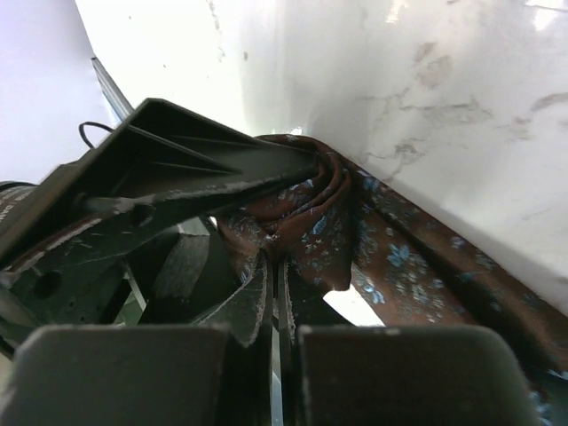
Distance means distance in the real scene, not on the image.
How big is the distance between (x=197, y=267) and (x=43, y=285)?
0.326 feet

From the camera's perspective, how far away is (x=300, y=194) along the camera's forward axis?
0.14m

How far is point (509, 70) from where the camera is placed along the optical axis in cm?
8.6

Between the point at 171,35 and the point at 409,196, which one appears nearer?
the point at 409,196

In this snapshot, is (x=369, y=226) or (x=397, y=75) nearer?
(x=397, y=75)

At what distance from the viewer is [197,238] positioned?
0.21 meters

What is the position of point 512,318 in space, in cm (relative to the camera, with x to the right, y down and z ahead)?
(7.2, 3.3, 10.7)

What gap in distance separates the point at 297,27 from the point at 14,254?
13.0 cm

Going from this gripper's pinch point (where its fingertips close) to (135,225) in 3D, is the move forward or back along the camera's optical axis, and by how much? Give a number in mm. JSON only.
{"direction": "back", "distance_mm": 34}

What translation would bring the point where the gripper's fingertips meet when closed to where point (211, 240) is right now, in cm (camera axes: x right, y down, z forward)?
(-4.0, -0.5, 5.7)

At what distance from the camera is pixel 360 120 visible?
0.14 m

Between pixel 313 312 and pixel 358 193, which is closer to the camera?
pixel 313 312

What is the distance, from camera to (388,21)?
4.27 inches

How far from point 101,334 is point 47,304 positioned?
8.3cm

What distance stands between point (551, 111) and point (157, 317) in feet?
0.57

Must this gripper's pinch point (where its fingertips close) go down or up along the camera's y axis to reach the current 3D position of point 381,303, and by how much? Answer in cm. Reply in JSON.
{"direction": "down", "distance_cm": 2.2}

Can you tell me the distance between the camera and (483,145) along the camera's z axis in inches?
3.92

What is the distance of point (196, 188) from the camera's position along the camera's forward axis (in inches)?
5.03

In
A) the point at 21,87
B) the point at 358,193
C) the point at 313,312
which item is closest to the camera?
the point at 313,312

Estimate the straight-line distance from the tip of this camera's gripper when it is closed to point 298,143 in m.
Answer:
0.05

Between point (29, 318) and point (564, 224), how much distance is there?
0.15m

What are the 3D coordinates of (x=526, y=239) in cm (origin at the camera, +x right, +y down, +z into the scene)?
(7.1, 0.7, 10.0)

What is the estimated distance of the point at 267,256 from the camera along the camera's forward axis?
0.441 feet

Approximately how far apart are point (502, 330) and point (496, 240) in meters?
0.03

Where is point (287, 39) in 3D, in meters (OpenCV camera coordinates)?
(0.002, -0.078, 0.154)

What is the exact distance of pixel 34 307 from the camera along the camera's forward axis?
95mm

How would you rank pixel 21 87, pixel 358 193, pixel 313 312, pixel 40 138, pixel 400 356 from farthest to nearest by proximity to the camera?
pixel 40 138, pixel 21 87, pixel 358 193, pixel 313 312, pixel 400 356
